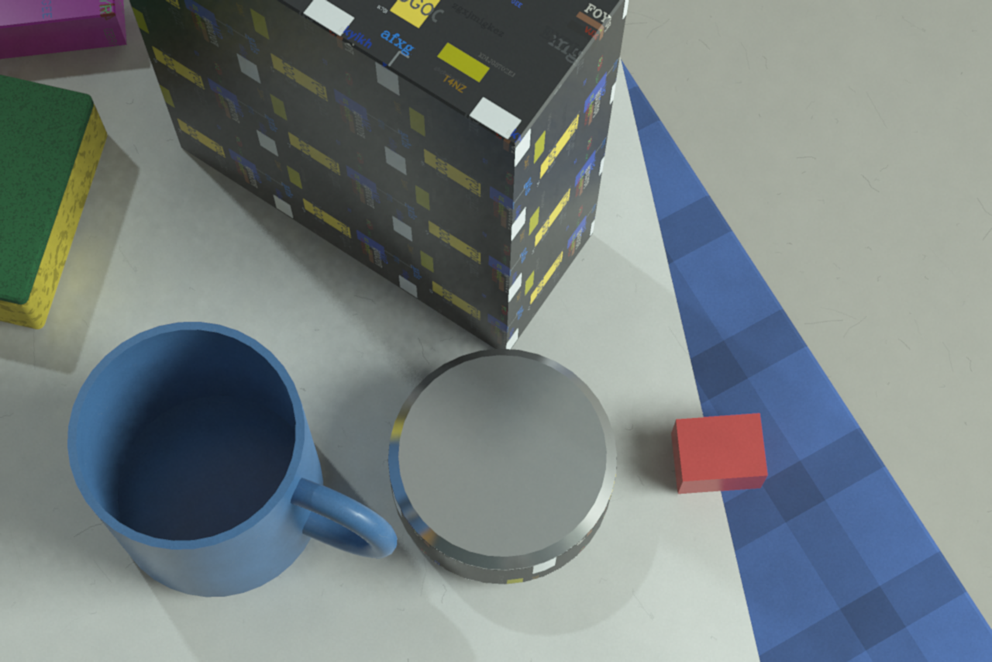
Camera distance of the surface at <427, 531>, in mm? Format: JSON Answer: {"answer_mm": 695}
Camera distance of the block at <718, 453>, in mm? Format: JSON Answer: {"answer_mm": 720}
Camera distance of the surface at <494, 127>, in mm? Format: JSON Answer: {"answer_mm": 566}
Camera distance of the can at <501, 466>, in mm? Format: JSON Answer: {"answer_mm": 702}
Camera distance of the surface at <655, 394>, in mm? Format: JSON Answer: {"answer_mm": 748}
Camera distance of the mug at <208, 462>, in mm? Format: JSON Answer: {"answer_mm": 733}
